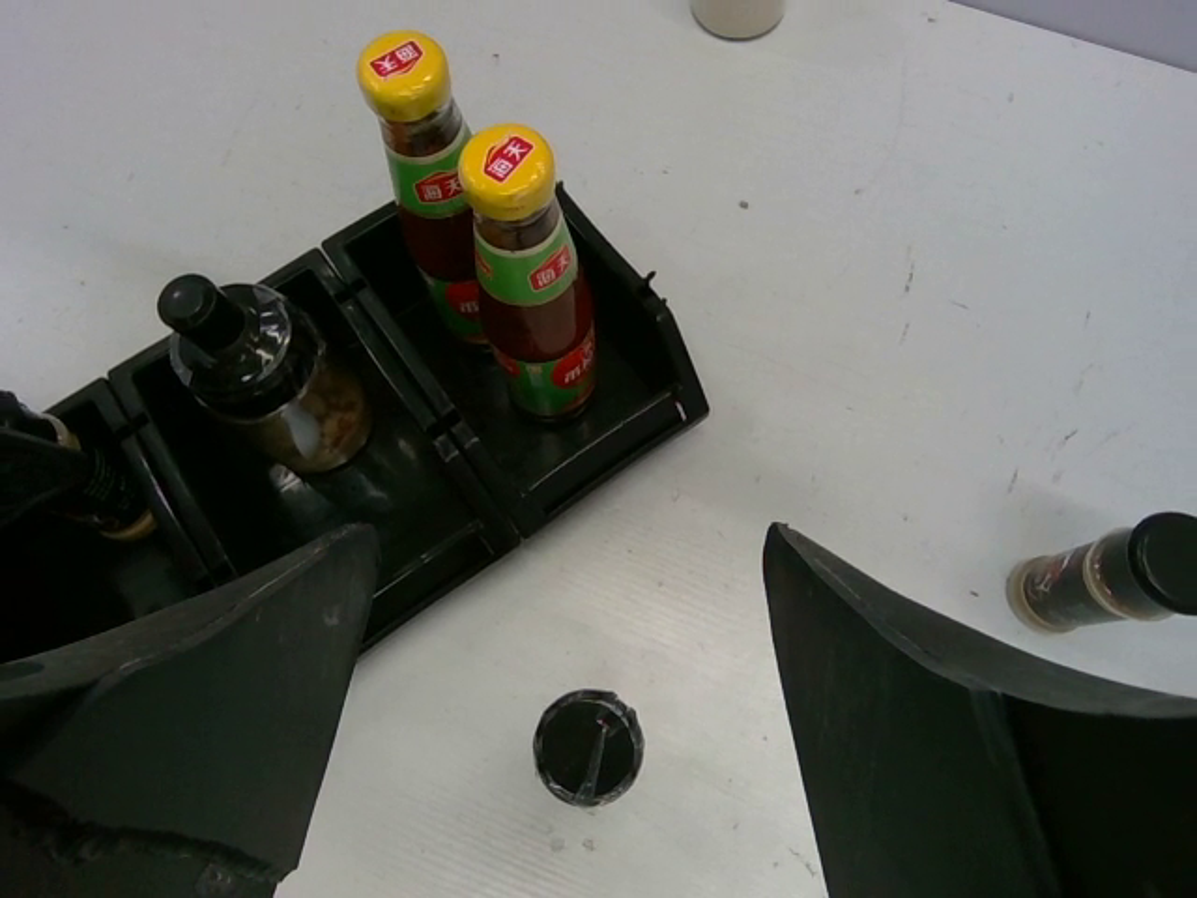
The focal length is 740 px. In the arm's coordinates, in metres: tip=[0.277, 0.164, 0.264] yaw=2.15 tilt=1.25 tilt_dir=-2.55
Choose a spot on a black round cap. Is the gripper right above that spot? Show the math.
Black round cap: at (588, 747)
Where the gripper would land: (608, 660)
Gap right in the image ~ -0.004 m
Gap up in the image ~ -0.041 m
Image right, in the arm's axes = (cos(yaw), sin(yaw)) = (cos(2.15), sin(2.15)) = (-0.547, 0.837)
Image up, in the arm's axes = (-sin(yaw), cos(yaw)) = (-0.837, -0.547)
Move = gap right * image right + gap up * image up = -0.004 * (-0.547, 0.837) + (-0.041) * (-0.837, -0.547) = (0.037, 0.019) m
Target = tip + move = (0.277, 0.164) + (0.037, 0.019) = (0.314, 0.183) m
Length of the move = sqrt(0.037**2 + 0.019**2) = 0.042 m
Lined up (within 0.02 m)? 0.042 >= 0.02, so no
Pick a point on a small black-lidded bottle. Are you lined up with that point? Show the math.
Small black-lidded bottle: at (251, 356)
Where the gripper would land: (608, 660)
Gap right in the image ~ -0.151 m
Gap up in the image ~ 0.114 m
Image right, in the arm's axes = (cos(yaw), sin(yaw)) = (cos(2.15), sin(2.15)) = (-0.547, 0.837)
Image up, in the arm's axes = (-sin(yaw), cos(yaw)) = (-0.837, -0.547)
Move = gap right * image right + gap up * image up = -0.151 * (-0.547, 0.837) + 0.114 * (-0.837, -0.547) = (-0.013, -0.189) m
Target = tip + move = (0.277, 0.164) + (-0.013, -0.189) = (0.264, -0.025) m
Length of the move = sqrt((-0.013)**2 + (-0.189)**2) = 0.189 m
Lined up (within 0.02 m)? 0.189 >= 0.02, so no
